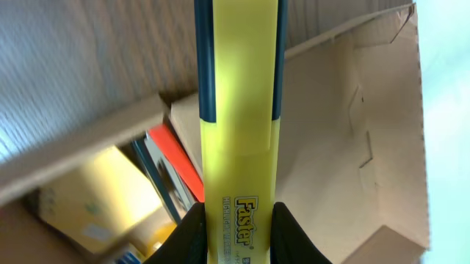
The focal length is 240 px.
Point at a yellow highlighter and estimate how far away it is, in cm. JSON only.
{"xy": [240, 25], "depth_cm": 5.6}
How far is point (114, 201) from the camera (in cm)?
20.4
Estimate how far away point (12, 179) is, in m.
0.107
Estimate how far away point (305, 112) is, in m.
0.158
